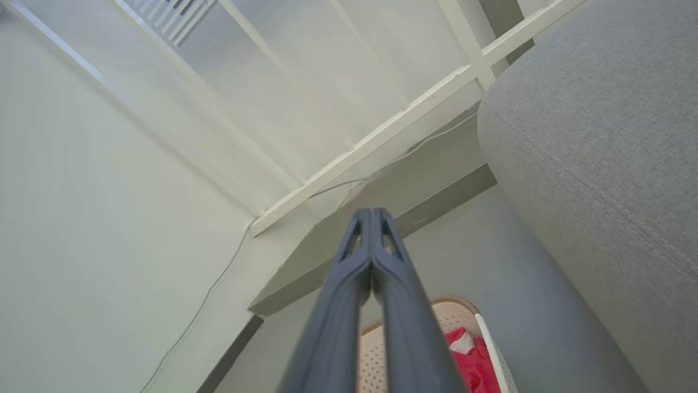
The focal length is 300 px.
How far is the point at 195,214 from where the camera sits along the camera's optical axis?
914mm

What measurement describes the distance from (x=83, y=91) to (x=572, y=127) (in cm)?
105.5

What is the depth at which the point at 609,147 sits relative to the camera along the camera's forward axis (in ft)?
0.712

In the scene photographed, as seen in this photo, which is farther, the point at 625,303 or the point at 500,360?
the point at 500,360

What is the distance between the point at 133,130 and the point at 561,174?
0.989 meters

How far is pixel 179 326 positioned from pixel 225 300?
0.144 metres

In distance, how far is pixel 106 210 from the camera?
79.7cm

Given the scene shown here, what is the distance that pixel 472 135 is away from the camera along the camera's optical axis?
82.2 centimetres

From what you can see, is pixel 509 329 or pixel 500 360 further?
pixel 509 329

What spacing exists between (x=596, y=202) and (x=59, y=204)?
106.1 cm

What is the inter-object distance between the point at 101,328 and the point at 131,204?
340 mm

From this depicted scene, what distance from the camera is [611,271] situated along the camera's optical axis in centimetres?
20.4

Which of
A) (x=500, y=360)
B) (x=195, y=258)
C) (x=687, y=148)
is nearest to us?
(x=687, y=148)

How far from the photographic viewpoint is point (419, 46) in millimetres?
893

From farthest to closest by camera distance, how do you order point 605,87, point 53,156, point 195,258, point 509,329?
point 195,258 > point 53,156 > point 509,329 > point 605,87

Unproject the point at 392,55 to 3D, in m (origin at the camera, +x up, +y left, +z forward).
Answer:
(0.440, -0.137, 0.905)

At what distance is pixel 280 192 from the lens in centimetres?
105.2

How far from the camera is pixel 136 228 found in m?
0.835

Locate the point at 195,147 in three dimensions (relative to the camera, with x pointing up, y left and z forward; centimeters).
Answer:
(14.9, 46.8, 91.4)

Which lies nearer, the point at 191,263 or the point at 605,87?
the point at 605,87

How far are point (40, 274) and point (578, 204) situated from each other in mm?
1083

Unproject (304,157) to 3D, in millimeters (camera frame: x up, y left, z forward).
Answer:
(146, 163, 1105)

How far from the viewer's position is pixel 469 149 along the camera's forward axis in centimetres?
78.4
